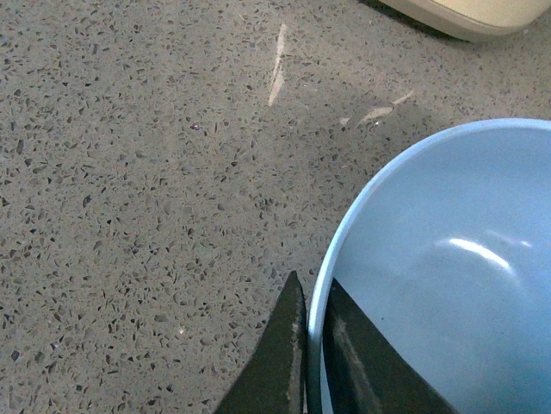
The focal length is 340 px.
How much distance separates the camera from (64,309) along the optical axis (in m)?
0.12

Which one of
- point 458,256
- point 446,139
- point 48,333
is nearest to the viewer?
point 446,139

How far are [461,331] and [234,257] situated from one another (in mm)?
92

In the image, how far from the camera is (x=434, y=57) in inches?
7.57

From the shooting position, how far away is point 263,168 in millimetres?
149

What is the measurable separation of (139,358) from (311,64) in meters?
0.15

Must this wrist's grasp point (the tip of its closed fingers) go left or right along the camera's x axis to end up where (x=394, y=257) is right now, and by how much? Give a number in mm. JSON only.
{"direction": "right", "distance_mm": 35}

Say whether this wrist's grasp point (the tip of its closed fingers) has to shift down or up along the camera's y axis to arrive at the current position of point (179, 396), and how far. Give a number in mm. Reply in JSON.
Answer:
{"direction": "down", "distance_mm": 41}

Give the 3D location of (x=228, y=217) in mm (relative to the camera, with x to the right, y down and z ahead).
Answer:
(-19, 2, 139)

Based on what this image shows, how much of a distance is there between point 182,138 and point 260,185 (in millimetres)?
38

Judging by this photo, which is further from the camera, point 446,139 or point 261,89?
point 261,89

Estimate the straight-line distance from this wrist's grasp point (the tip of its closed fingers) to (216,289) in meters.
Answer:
0.04

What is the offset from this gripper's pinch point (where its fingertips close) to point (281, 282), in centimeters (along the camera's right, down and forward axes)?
(-0.6, 0.6, 3.3)

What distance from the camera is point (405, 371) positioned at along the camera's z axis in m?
0.06

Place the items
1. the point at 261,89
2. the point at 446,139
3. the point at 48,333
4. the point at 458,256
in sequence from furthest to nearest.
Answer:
the point at 261,89 → the point at 458,256 → the point at 48,333 → the point at 446,139

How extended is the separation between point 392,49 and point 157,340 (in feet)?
0.60

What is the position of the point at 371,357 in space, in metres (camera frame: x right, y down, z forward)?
(0.019, 0.029, 0.067)

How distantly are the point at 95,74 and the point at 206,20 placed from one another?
0.193ft

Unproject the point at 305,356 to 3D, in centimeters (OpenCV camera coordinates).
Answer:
(0.6, 3.0, 7.2)

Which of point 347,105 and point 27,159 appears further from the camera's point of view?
point 347,105

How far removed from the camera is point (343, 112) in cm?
16.7

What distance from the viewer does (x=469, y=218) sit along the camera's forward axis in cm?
12.9

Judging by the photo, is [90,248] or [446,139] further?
[90,248]

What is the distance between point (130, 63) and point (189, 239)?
0.275 feet

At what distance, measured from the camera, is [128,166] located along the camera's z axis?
0.446 feet

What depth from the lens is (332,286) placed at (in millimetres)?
90

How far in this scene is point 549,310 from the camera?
12.9 cm
